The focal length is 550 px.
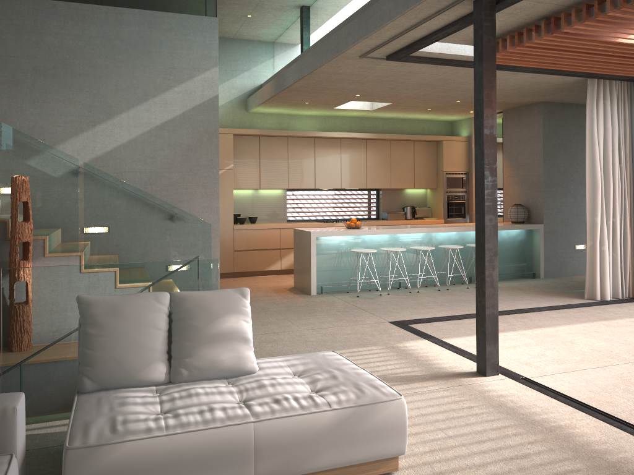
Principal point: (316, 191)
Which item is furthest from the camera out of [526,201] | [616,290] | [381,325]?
[526,201]

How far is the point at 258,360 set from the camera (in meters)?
3.40

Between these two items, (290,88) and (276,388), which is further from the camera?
(290,88)

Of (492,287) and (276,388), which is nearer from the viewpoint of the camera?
(276,388)

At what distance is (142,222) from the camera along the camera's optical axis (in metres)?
5.66

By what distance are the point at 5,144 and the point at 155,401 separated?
3649 mm

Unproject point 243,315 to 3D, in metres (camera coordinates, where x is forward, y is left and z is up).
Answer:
(3.17, 0.43, -0.72)

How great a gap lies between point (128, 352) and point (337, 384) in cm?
112

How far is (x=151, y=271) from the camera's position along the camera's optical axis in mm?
3659

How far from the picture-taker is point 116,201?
558 centimetres

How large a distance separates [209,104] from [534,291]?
528 centimetres

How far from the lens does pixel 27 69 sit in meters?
6.49

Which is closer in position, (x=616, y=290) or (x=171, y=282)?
(x=171, y=282)

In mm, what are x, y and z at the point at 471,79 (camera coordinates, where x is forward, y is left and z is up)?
(7332, -2070, 1505)

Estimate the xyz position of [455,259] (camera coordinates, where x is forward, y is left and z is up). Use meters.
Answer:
(8.72, -2.22, -1.08)

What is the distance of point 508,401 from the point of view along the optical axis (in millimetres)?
3718

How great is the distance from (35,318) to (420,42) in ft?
13.4

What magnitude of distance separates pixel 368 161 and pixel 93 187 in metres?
5.99

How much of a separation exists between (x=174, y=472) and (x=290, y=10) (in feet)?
24.3

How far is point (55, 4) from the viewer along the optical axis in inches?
260

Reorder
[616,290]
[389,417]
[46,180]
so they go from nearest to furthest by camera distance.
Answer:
[389,417]
[46,180]
[616,290]

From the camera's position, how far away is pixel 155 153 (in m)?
6.99

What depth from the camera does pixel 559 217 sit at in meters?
9.24
